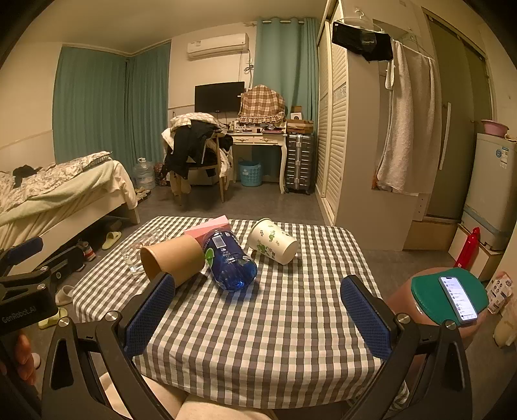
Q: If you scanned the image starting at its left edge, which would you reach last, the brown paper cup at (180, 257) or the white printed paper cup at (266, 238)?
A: the white printed paper cup
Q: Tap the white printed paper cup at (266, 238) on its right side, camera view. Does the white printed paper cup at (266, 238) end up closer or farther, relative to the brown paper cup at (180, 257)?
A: closer
